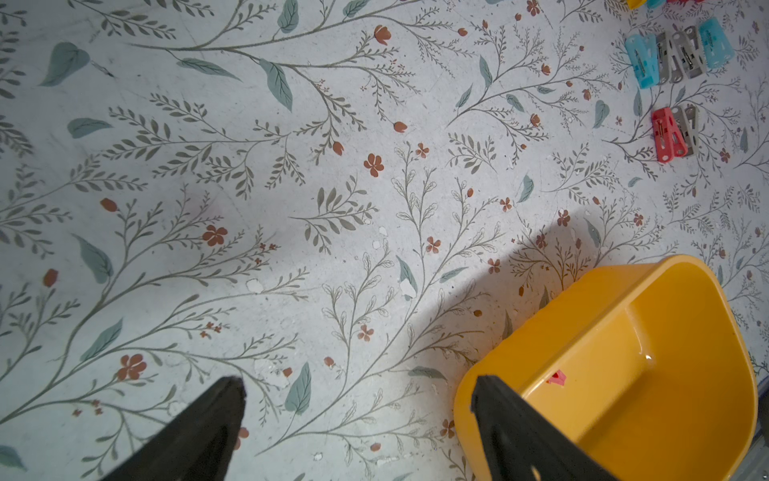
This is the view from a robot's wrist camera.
If the camera rolled a full turn around its lens axis, which side of the image would the yellow tray seen at <655, 403> be on, right or left?

right

With x growing to the right, is centre_x minus the yellow tray seen at <655, 403>'s x less than zero?

yes

